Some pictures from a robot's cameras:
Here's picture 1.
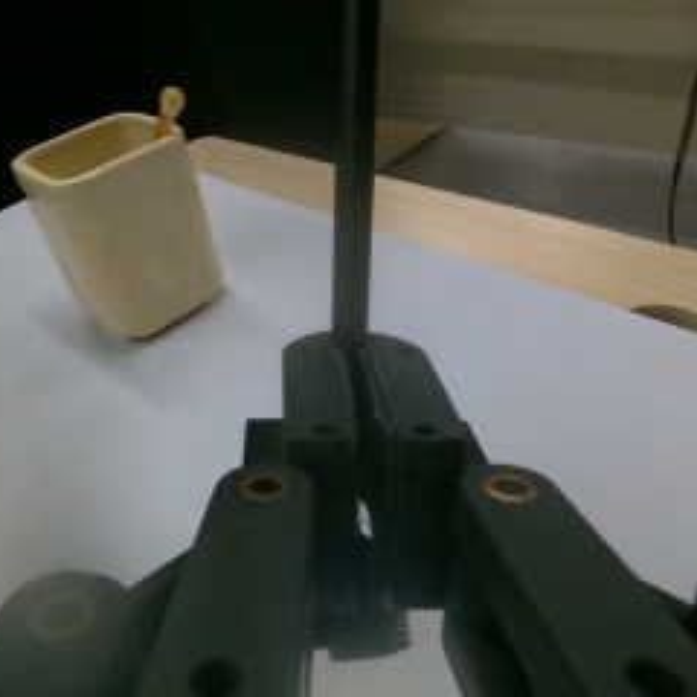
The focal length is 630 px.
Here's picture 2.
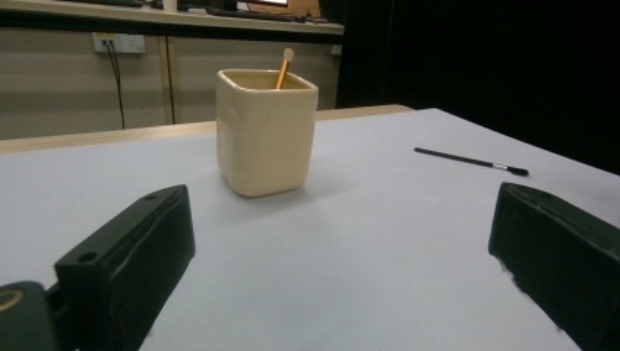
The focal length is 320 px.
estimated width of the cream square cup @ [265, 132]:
10 centimeters.
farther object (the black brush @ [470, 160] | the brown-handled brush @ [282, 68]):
The black brush.
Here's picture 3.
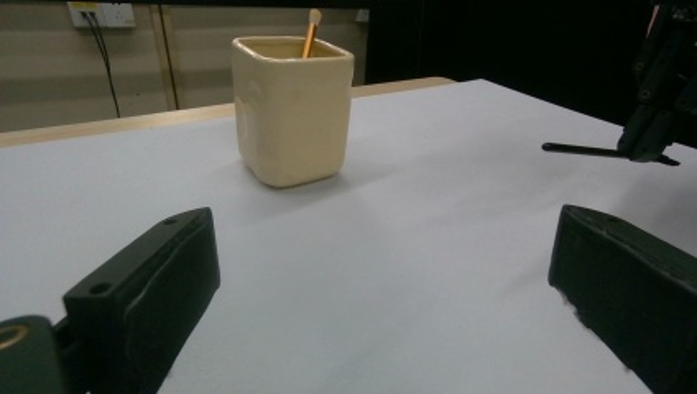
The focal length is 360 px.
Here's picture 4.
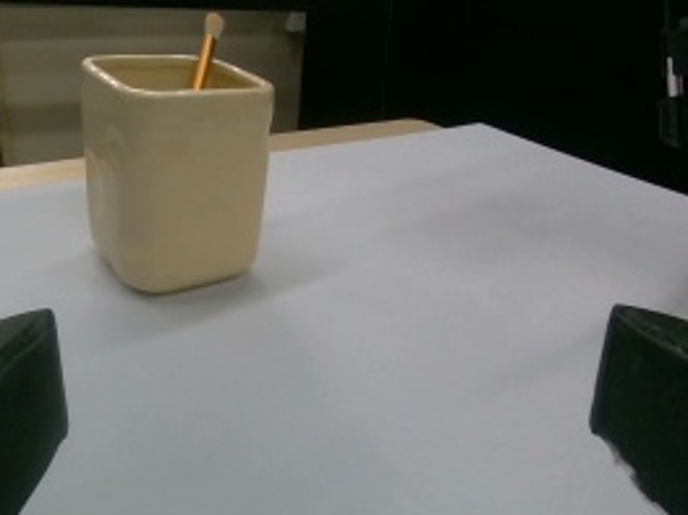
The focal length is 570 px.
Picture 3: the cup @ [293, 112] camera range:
27 centimeters.
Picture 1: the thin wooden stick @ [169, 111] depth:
33 centimeters.
